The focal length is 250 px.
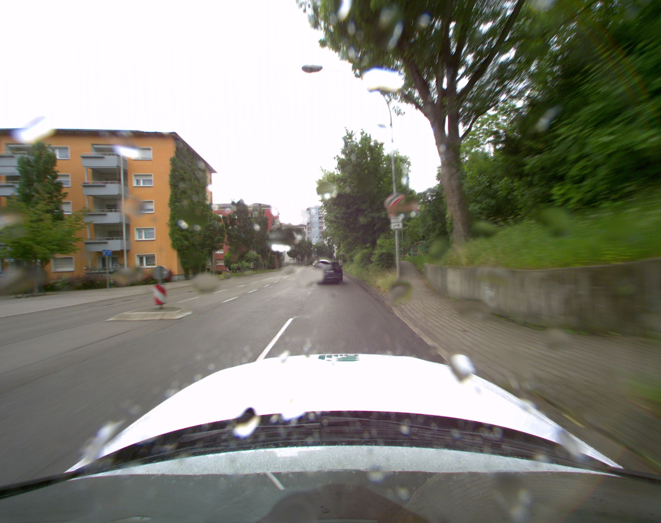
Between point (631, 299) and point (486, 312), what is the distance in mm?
2505

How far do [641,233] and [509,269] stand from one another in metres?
1.94

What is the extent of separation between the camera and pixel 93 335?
5.32 m

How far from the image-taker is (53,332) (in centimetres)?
567

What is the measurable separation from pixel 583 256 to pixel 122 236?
3536 cm

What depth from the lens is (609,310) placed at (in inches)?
160

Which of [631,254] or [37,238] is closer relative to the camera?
[631,254]

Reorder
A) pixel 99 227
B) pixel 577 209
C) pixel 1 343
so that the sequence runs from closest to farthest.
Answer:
pixel 1 343 → pixel 577 209 → pixel 99 227

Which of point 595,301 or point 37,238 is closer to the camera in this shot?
point 595,301

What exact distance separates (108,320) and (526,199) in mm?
13550

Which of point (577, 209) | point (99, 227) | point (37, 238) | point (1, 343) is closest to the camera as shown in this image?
point (1, 343)

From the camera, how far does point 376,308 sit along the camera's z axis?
775 centimetres

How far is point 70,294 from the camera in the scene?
54.3 ft

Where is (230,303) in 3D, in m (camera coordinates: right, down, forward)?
(-3.84, 1.57, 9.12)

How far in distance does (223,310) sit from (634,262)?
934cm

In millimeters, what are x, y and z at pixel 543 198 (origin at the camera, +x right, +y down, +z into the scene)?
(6953, -2015, 8263)

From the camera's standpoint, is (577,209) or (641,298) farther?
(577,209)

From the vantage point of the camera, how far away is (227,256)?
48.9m

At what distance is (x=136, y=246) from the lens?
2548 cm

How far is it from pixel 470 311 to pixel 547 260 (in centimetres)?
218

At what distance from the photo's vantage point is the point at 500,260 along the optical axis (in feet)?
19.5

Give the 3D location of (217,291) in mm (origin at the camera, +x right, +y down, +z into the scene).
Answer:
(-6273, 1659, 13177)

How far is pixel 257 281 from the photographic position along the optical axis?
19.8 meters
